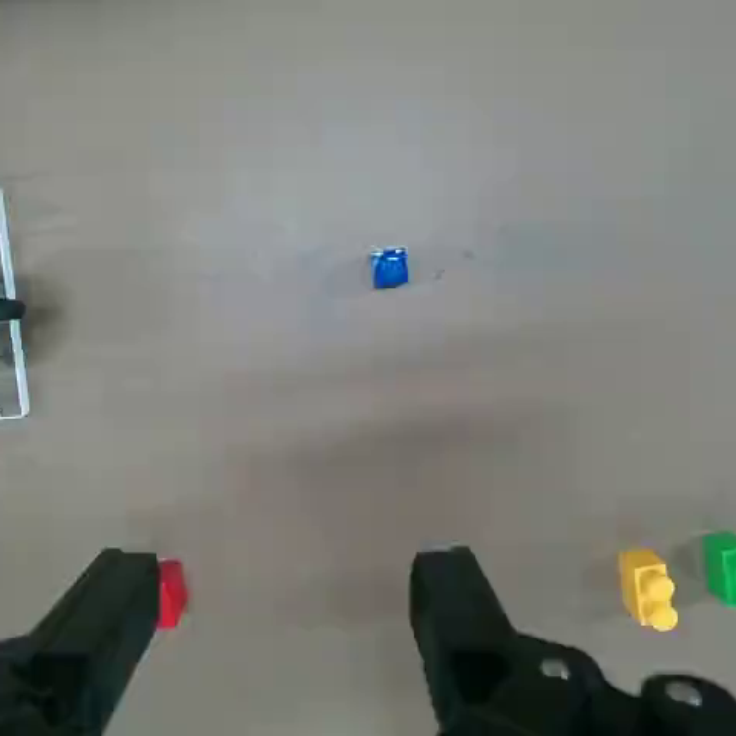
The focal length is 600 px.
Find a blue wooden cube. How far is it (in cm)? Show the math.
Pixel: (388, 261)
Endpoints: (388, 249), (392, 287)
Span in the image = √((392 − 388)² + (287 − 249)²) = 38 px
True span ≈ 3.4 cm
Depth = focal length × true span ÷ span in the image = 600 × 3.4 ÷ 38 = 53.7 cm
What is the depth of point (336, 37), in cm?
54.2
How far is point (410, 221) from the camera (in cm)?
56.6
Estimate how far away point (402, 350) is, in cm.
58.6
